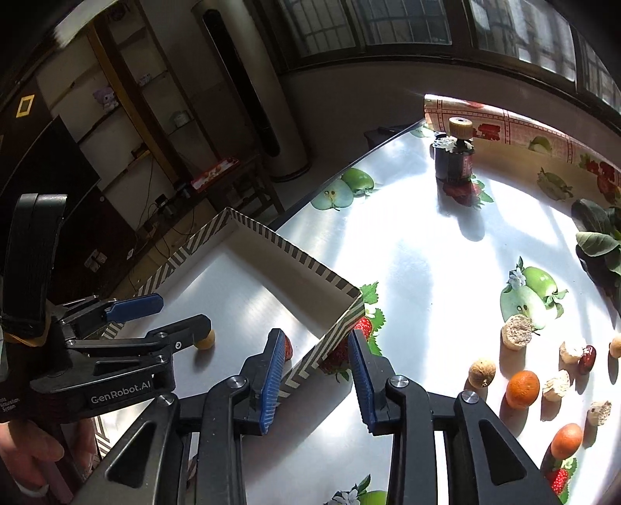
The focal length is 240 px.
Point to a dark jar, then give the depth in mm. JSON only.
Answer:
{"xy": [453, 161], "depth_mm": 248}

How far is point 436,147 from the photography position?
25.5cm

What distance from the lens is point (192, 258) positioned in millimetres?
289

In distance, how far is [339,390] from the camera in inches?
7.03

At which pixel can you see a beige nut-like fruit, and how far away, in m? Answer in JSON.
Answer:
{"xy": [482, 372], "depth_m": 0.132}

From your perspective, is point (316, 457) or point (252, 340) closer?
point (316, 457)

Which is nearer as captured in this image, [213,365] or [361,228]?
[213,365]

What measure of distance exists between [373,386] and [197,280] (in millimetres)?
266

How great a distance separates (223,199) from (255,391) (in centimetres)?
139.3

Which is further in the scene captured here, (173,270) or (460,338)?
(173,270)

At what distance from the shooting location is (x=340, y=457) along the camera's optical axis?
145 millimetres

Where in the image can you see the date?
[287, 348]

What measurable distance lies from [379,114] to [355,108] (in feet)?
0.584

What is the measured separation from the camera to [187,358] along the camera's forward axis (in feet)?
0.727

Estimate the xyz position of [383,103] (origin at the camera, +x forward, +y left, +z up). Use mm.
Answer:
(1122, -429, 1043)

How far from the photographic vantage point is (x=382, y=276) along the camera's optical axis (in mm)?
231

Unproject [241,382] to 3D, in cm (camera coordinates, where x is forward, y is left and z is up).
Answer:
(7.7, 2.5, -3.8)

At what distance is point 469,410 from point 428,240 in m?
0.212

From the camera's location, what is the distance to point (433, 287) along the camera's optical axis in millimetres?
207

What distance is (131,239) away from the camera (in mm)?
1470
